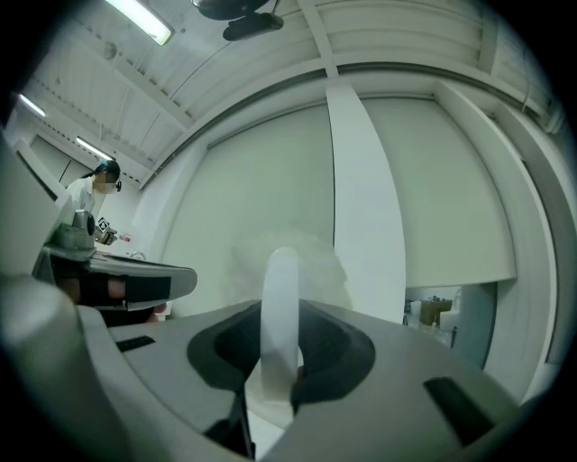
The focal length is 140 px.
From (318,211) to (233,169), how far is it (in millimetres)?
832

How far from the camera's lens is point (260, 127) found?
1161 millimetres

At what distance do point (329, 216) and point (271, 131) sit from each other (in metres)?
0.996

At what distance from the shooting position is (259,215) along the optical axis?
765mm

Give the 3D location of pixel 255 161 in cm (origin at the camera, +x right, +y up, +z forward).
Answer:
(-24.2, 54.3, 96.0)

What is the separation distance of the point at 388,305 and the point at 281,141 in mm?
1157

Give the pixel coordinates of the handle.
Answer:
[280,308]

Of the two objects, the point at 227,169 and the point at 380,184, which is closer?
the point at 380,184

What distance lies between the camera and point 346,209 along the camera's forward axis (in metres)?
0.428

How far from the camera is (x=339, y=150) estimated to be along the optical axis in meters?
0.528

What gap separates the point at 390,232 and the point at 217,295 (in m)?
0.843

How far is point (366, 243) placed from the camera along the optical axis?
1.209ft

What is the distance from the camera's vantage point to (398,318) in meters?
0.263

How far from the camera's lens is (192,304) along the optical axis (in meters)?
0.707

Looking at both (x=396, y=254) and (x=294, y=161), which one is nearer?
(x=396, y=254)

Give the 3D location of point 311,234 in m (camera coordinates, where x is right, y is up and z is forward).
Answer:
(0.111, -0.006, 0.615)

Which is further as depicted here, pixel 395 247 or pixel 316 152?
pixel 316 152

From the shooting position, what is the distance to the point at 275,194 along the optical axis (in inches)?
30.43
